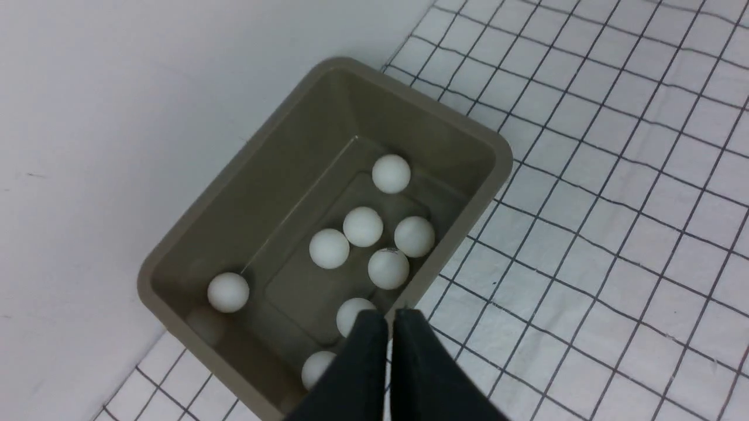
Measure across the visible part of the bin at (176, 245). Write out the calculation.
Real span ≈ 29.8 cm
Edge pixels: (206, 366), (437, 102)
Span in the image = √((437 − 206)² + (366 − 102)²) = 351 px
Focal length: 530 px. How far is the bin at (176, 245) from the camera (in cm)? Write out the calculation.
Distance from the camera = focal length × real span / span in the image = 530 × 29.8 / 351 = 45.0 cm
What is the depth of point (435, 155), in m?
0.518
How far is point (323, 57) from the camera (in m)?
0.534
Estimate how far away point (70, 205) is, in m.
0.390
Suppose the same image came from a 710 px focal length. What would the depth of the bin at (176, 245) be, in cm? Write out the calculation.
Distance from the camera = focal length × real span / span in the image = 710 × 29.8 / 351 = 60.3 cm
